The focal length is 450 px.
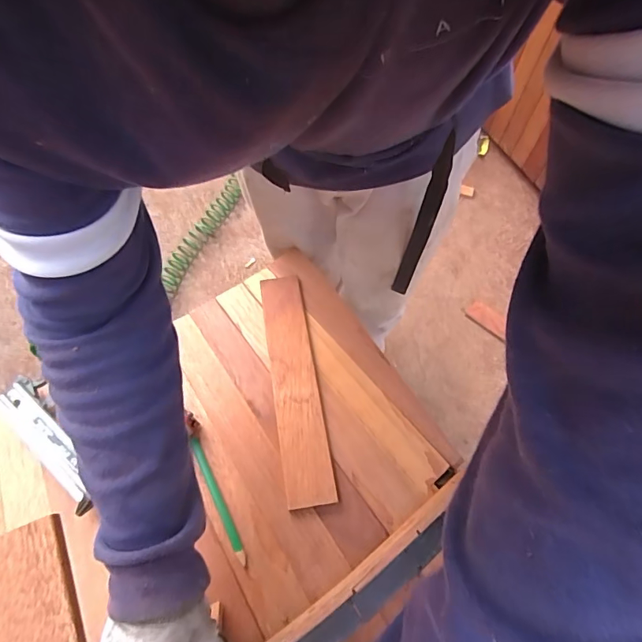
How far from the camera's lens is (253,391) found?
660 mm

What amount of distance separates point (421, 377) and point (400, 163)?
28.63 inches

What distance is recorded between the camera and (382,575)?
482 mm

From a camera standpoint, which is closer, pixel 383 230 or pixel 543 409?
pixel 543 409

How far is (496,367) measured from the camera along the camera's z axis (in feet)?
3.876

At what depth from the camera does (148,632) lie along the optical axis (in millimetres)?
359

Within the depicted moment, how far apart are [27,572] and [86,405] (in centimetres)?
14.3

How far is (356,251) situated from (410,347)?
559 mm

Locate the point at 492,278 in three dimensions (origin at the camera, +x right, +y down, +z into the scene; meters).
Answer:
(0.509, -0.125, 1.335)

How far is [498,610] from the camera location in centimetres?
14.3

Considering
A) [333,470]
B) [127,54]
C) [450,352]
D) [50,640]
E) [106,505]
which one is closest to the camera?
[127,54]

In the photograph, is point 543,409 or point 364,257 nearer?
point 543,409

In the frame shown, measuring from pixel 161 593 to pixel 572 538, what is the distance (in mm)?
350

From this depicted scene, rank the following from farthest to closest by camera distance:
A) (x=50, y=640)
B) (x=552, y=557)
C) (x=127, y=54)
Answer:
1. (x=50, y=640)
2. (x=127, y=54)
3. (x=552, y=557)

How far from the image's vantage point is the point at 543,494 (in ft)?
0.457

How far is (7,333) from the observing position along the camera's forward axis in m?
1.208

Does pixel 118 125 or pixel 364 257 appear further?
pixel 364 257

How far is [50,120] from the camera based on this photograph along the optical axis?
8.58 inches

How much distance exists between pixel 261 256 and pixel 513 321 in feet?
3.924

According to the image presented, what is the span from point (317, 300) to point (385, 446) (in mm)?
254

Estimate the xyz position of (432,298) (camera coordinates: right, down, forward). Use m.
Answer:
(0.315, -0.064, 1.271)

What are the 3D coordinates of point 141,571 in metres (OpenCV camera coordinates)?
(-0.146, 0.204, 0.367)

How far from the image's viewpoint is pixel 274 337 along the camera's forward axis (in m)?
0.692
